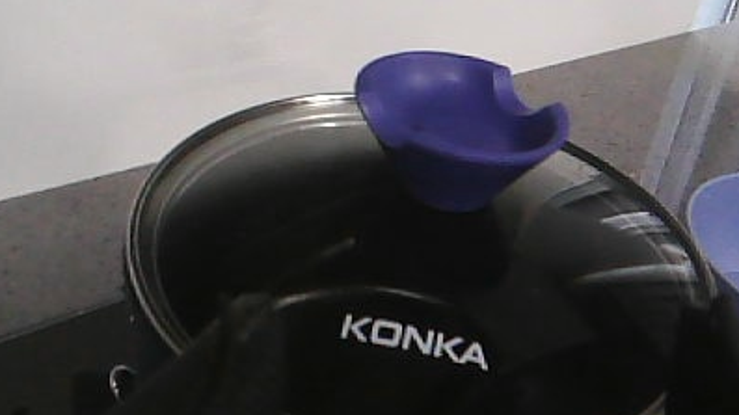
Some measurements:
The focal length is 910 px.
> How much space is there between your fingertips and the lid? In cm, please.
11.7 centimetres
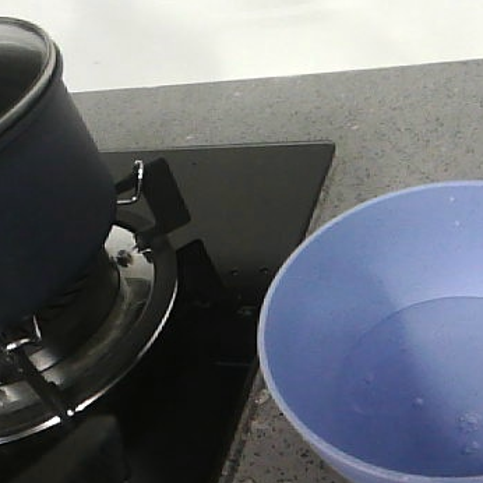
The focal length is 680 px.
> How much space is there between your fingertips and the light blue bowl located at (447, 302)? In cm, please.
22.3 centimetres
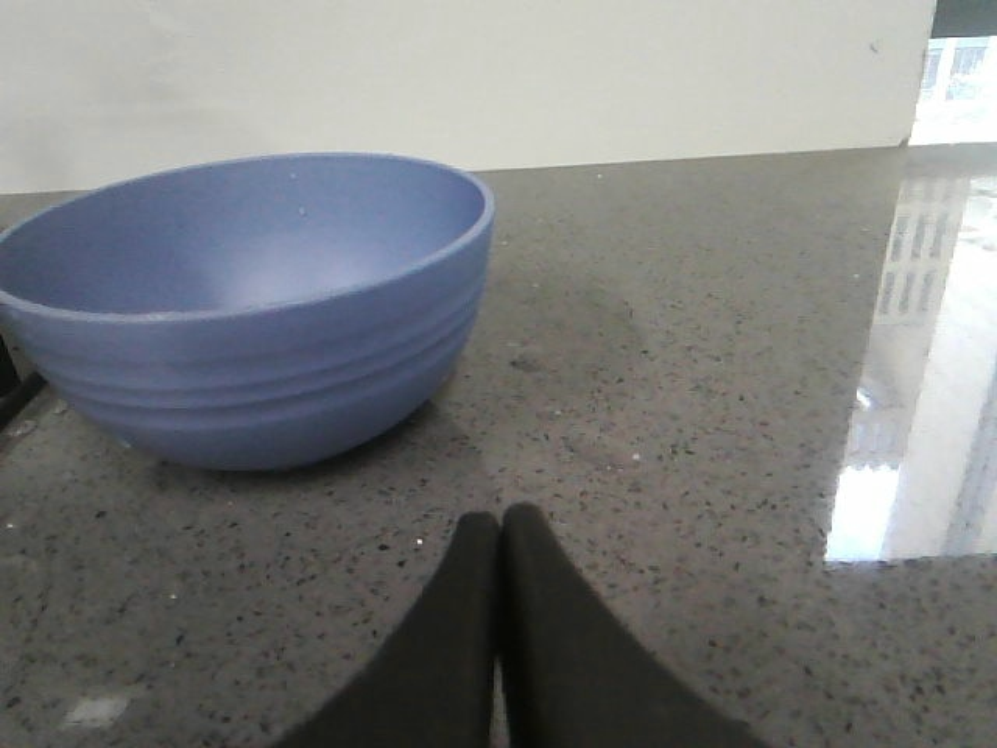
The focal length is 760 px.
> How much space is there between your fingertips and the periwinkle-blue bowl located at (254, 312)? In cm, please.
9.0 centimetres
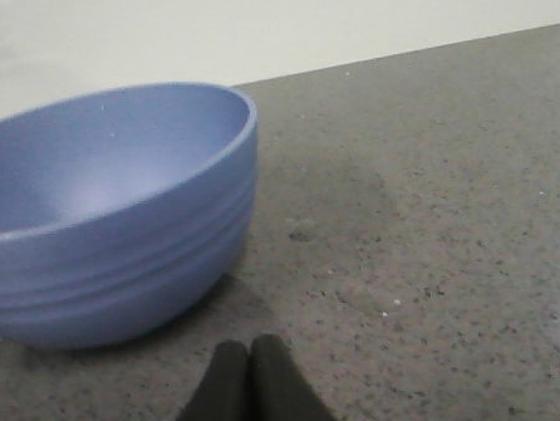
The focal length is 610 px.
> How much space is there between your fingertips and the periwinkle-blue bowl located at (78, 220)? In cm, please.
8.8 centimetres
